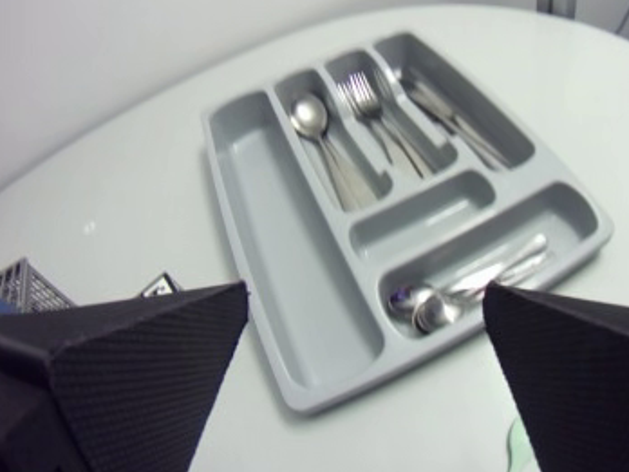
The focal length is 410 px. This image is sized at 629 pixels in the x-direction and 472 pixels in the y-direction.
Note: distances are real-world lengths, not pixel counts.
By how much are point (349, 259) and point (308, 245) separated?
0.078m

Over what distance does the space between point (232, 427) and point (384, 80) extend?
385mm

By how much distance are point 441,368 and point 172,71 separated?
64.2cm

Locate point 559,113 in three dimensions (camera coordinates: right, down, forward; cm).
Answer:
(27.4, -13.4, 38.9)

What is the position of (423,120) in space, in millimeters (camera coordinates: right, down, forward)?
(112, -119, 402)

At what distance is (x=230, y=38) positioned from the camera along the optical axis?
2.139 ft

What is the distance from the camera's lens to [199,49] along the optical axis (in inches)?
25.54

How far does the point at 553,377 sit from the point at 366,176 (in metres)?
0.350

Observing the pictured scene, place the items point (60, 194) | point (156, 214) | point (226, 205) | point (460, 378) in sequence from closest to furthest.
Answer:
point (460, 378), point (226, 205), point (156, 214), point (60, 194)

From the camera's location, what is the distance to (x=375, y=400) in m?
0.286

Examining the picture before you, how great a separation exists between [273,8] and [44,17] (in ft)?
1.343

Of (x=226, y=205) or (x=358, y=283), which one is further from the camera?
(x=226, y=205)

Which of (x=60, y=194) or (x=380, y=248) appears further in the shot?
(x=60, y=194)

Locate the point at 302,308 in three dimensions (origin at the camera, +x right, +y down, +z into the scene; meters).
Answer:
(-0.011, 0.061, 0.346)

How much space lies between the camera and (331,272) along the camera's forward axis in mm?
357

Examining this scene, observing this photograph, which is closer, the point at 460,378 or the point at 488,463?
the point at 488,463

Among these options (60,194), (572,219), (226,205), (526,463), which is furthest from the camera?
(60,194)

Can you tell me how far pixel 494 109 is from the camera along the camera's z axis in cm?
35.6

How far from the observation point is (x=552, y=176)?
0.299 metres

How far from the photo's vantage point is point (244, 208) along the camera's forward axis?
1.399ft

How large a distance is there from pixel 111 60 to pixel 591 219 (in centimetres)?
72.7

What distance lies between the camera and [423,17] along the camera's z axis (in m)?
0.580

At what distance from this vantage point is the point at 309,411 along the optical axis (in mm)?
270
